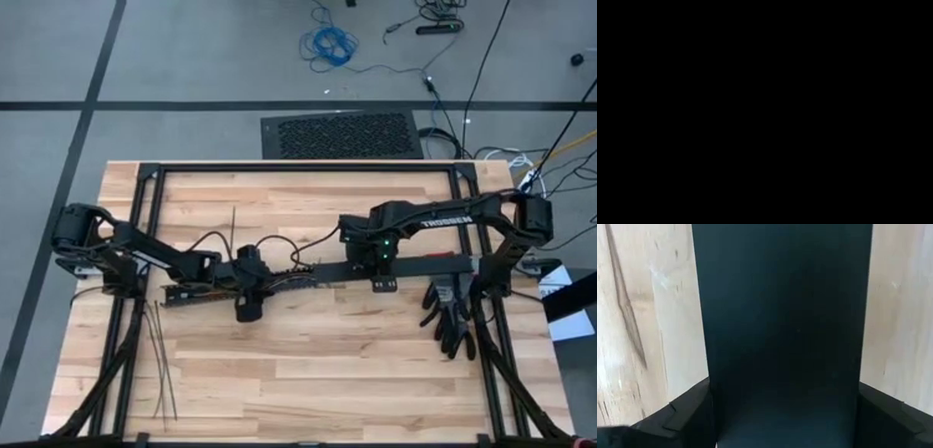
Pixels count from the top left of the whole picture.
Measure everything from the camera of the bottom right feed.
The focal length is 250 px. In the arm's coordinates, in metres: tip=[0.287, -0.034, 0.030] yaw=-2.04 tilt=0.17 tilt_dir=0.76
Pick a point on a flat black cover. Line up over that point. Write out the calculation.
Flat black cover: at (783, 307)
Where the gripper would land: (778, 380)
Error right in the picture ~ 0.002 m
Error up in the picture ~ 0.037 m
Picture right, in the arm's axes = (cos(yaw), sin(yaw)) = (cos(-2.04), sin(-2.04)) = (-0.452, -0.892)
Picture up, in the arm's axes = (-sin(yaw), cos(yaw)) = (0.892, -0.452)
Move = error right * picture right + error up * picture up = 0.002 * (-0.452, -0.892) + 0.037 * (0.892, -0.452) = (0.032, -0.019) m
Goal = tip + move = (0.287, -0.034) + (0.032, -0.019) = (0.319, -0.053) m
Length of the move = sqrt(0.032**2 + (-0.019)**2) = 0.037 m
Lined up before moving (within 0.02 m)? 0.037 >= 0.02, so no
